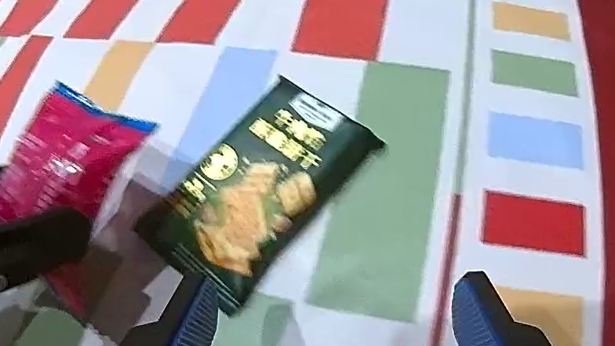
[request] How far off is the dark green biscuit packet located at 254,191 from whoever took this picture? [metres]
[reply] 0.170 m
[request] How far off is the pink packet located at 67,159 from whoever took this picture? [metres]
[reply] 0.134 m
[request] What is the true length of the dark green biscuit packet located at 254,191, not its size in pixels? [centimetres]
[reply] 8.2 cm
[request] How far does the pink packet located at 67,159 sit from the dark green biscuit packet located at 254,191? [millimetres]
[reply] 66 mm
